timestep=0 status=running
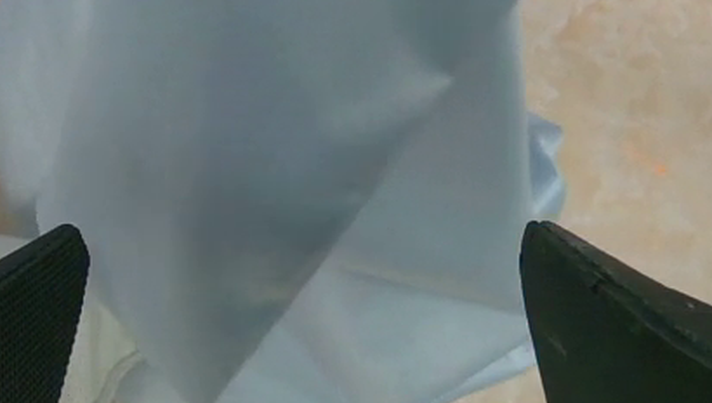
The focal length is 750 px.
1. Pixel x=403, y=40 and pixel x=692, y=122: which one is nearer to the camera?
pixel x=403, y=40
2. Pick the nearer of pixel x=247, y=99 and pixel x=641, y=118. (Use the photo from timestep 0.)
pixel x=247, y=99
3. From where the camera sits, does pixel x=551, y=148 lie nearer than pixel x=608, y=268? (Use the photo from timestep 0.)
nope
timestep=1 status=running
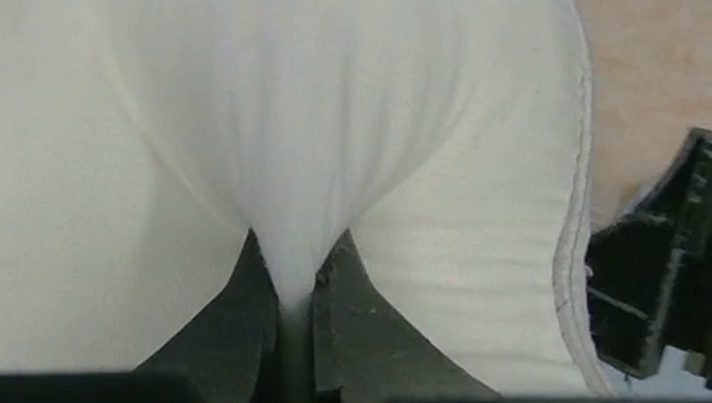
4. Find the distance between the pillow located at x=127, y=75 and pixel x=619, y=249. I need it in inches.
around 8.8 inches
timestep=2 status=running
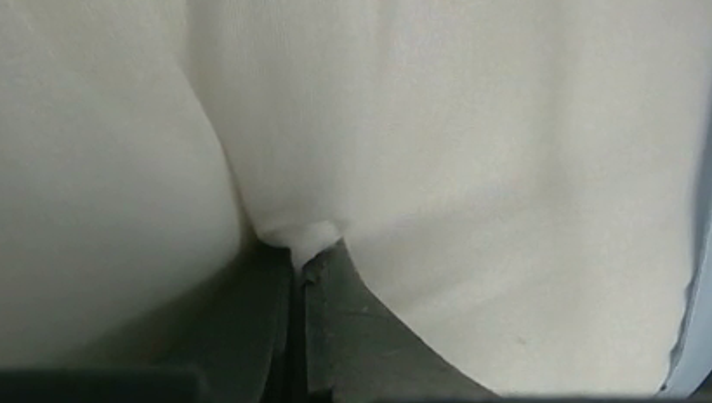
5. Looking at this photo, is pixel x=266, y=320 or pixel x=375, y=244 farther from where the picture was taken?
pixel x=375, y=244
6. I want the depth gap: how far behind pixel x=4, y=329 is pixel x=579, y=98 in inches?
around 2.8 inches
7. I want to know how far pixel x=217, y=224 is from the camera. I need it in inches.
around 4.4 inches
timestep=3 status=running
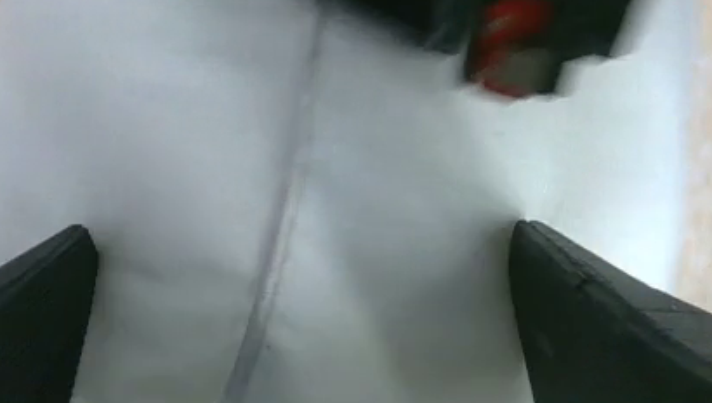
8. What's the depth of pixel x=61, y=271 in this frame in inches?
around 4.9 inches
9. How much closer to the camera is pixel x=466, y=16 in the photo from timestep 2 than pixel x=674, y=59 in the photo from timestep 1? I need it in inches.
22.4 inches
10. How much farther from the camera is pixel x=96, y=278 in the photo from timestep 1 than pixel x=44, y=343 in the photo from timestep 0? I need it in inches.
1.7 inches
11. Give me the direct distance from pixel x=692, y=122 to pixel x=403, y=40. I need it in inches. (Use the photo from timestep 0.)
around 16.6 inches
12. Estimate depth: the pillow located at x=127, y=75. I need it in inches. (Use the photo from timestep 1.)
around 6.8 inches
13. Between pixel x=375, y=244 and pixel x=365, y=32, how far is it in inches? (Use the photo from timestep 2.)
around 1.5 inches
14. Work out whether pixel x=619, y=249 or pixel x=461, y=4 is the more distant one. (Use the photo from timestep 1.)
pixel x=619, y=249
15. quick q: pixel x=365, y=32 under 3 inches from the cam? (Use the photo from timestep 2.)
nope
